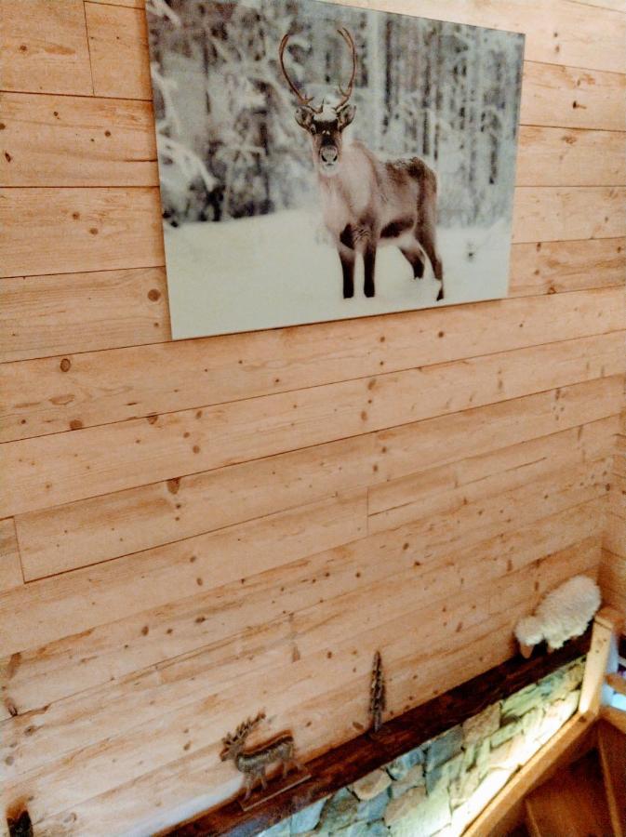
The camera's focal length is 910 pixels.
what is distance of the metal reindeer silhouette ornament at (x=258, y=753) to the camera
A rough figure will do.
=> approximately 224 cm
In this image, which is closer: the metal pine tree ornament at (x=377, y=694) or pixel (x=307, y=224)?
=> pixel (x=307, y=224)
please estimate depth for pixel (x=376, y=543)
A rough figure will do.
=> approximately 229 cm
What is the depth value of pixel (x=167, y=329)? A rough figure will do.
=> approximately 184 cm
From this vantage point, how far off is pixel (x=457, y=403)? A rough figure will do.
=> approximately 231 cm
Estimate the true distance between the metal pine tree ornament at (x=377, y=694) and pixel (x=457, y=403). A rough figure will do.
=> approximately 80 cm
